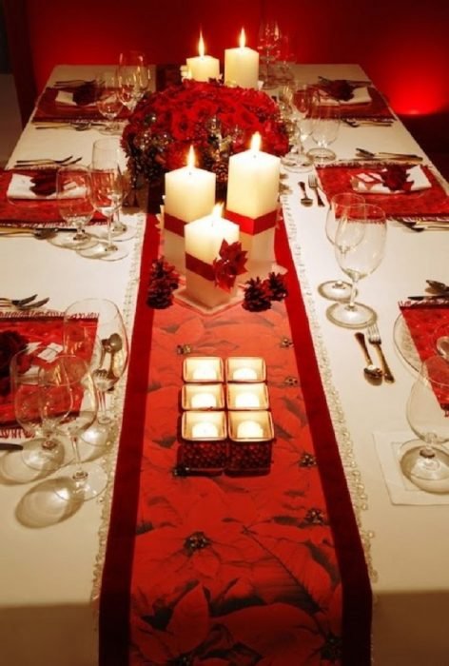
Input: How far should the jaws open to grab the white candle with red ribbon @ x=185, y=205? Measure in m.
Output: 0.066
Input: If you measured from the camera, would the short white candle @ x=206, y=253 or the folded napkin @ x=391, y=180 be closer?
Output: short white candle
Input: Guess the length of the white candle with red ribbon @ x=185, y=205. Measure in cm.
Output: 17.2
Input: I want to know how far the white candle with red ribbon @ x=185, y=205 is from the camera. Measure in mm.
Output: 1618
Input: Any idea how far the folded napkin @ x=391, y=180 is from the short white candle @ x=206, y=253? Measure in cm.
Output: 50.5
